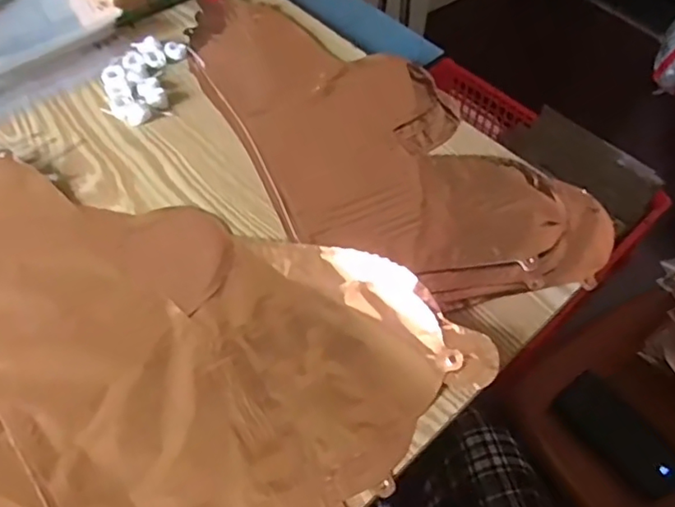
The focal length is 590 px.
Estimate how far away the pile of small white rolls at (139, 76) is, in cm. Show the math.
Endpoints: (145, 37), (145, 123)
Real size ≈ 8.3 cm
Size in the image = 123 - 37 = 86 px
Depth = focal length * real size / size in the image = 590 * 8.3 / 86 = 56.9 cm
